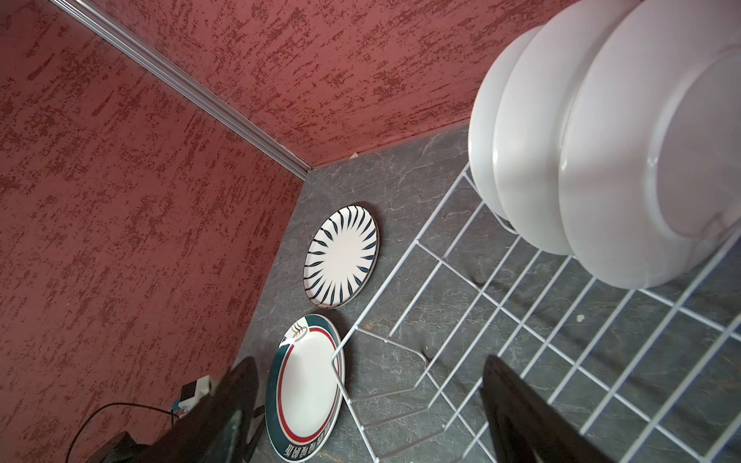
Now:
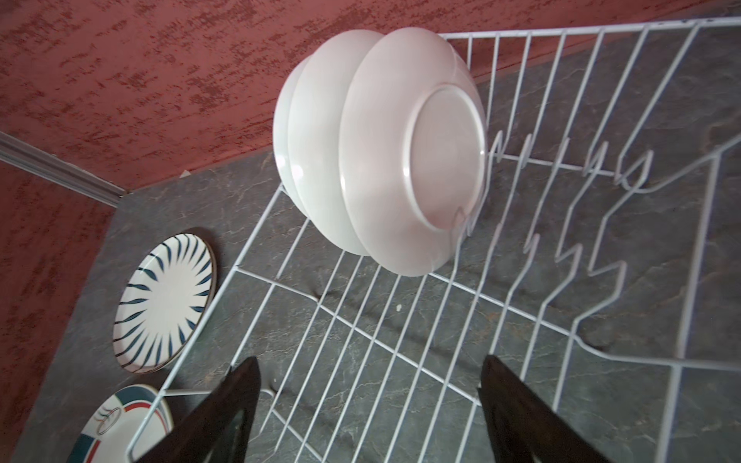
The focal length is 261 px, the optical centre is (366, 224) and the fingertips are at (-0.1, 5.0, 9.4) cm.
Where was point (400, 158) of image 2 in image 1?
[648, 145]
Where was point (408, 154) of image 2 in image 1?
[661, 140]
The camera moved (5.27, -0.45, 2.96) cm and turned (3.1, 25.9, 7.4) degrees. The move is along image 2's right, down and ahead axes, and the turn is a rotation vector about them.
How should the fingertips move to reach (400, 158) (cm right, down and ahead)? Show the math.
Match in image 1: (648, 145)
Lens distortion: small
Corrected for the turn = (648, 145) rotated by (-3.1, -25.9, -7.4) degrees = (459, 160)
Disparity in x = 459 - 400 = 59 px
Pixels from centre = 459 - 366 = 93 px
Depth = (focal length * move right - pixels from centre * move ahead) / disparity = (261 * 5.27 - 93 * 2.96) / 59 = (1375.47 - 275.28) / 59 = 1100.19 / 59 = 18.6 cm
Right of the camera ~ 2.5 cm
Down from the camera ~ -4.4 cm
From the fingertips = (right, down, depth) - fingertips = (2.5, -4.4, 18.6) - (-0.1, 5.0, 9.4) = (2.6, -9.4, 9.2) cm
Between the fingers? no
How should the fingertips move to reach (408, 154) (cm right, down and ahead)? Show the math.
Match in image 1: (661, 140)
Lens distortion: small
Corrected for the turn = (661, 140) rotated by (-3.1, -25.9, -7.4) degrees = (465, 156)
Disparity in x = 465 - 408 = 57 px
Pixels from centre = 465 - 366 = 99 px
Depth = (focal length * move right - pixels from centre * move ahead) / disparity = (261 * 5.27 - 99 * 2.96) / 57 = (1375.47 - 293.04) / 57 = 1082.43 / 57 = 19.0 cm
Right of the camera ~ 3.1 cm
Down from the camera ~ -4.8 cm
From the fingertips = (right, down, depth) - fingertips = (3.1, -4.8, 19.0) - (-0.1, 5.0, 9.4) = (3.2, -9.8, 9.6) cm
Between the fingers? no
